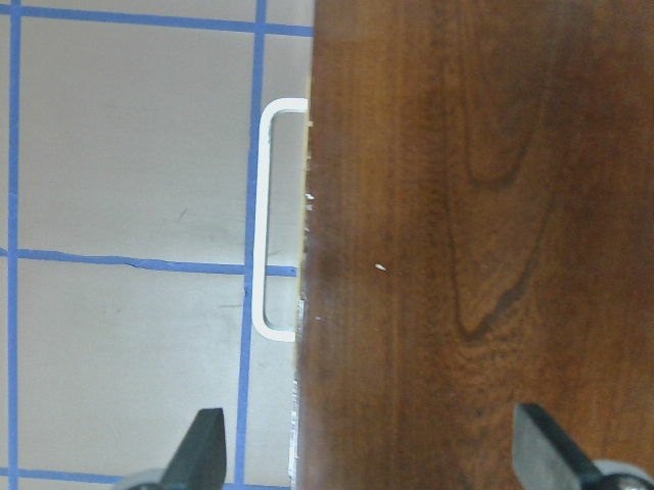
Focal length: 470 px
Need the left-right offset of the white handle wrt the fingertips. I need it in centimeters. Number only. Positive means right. -6.4
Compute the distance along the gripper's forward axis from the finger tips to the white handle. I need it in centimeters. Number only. 33.4
